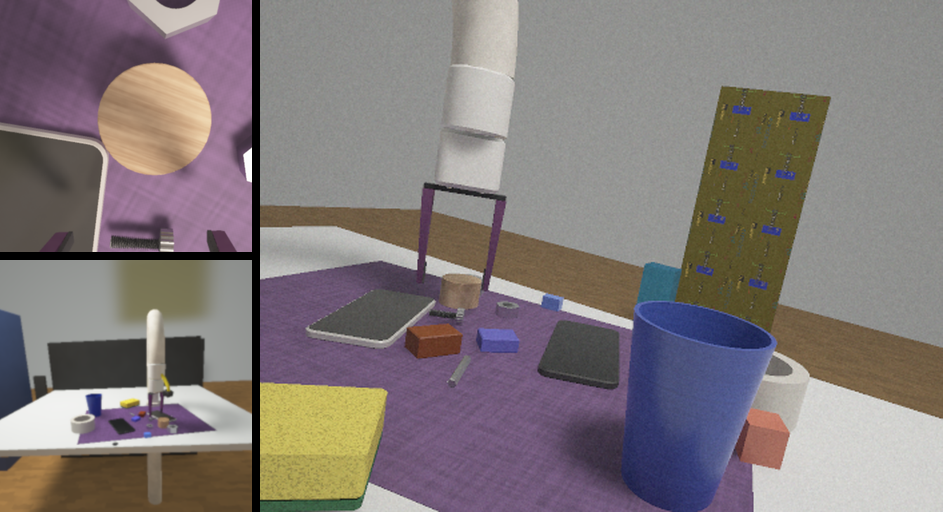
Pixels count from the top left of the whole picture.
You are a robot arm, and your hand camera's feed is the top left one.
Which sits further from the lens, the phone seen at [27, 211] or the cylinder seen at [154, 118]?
The phone.
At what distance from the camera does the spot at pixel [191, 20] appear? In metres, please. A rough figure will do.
0.11 metres.
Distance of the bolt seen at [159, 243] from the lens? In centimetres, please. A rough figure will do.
14 centimetres.
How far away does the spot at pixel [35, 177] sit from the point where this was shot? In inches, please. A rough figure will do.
6 inches.
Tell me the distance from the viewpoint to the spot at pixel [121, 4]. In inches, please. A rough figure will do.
5 inches.
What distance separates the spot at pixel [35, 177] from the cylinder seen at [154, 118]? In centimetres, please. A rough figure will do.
8 centimetres.
